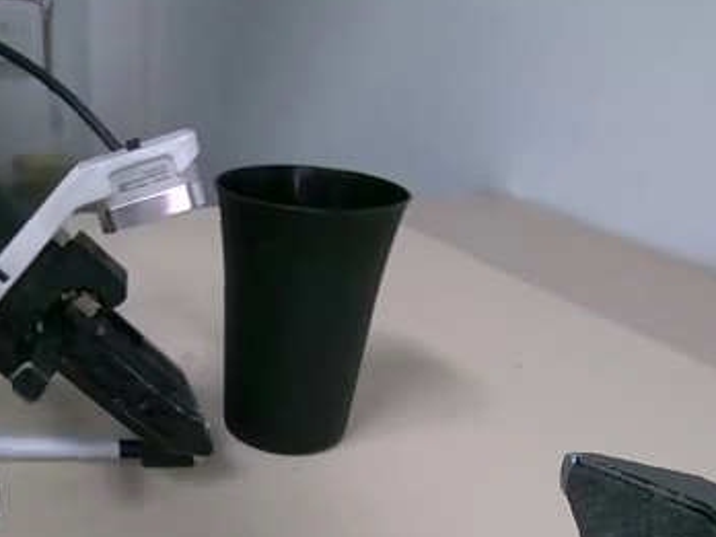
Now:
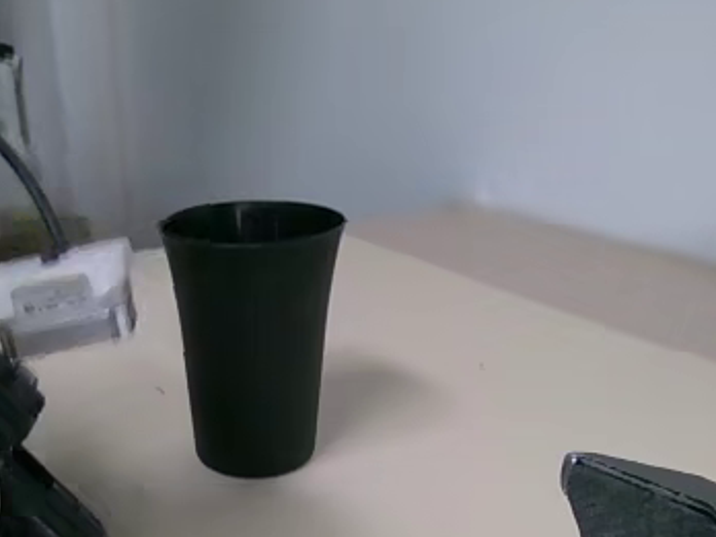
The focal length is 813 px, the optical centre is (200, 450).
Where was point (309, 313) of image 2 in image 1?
[362, 290]
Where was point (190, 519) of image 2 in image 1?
[217, 487]
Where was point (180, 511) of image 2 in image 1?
[207, 478]
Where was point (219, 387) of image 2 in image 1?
[261, 356]
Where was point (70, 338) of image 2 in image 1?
moved
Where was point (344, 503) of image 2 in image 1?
[374, 485]
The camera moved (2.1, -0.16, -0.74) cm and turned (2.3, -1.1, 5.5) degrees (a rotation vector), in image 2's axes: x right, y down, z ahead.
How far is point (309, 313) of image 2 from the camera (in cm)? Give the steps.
In image 1: (362, 290)
Lens distortion: small
With the camera's turn undone = (362, 290) rotated by (-2.3, 1.1, -5.5) degrees = (363, 308)
Disparity in x = 363 − 309 = 54 px
Pixels from centre = 363 − 200 = 163 px
Depth = (focal length × move right − pixels from centre × move ahead) / disparity = (813 × 2.1 − 163 × (-0.74)) / 54 = (1707.3 − (-120.62)) / 54 = 1827.92 / 54 = 33.9 cm
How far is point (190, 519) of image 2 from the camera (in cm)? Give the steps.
In image 1: (217, 487)
Lens distortion: small
With the camera's turn undone = (217, 487) rotated by (-2.3, 1.1, -5.5) degrees = (238, 517)
Disparity in x = 238 − 190 = 48 px
Pixels from centre = 238 − 200 = 38 px
Depth = (focal length × move right − pixels from centre × move ahead) / disparity = (813 × 2.1 − 38 × (-0.74)) / 48 = (1707.3 − (-28.12)) / 48 = 1735.42 / 48 = 36.2 cm
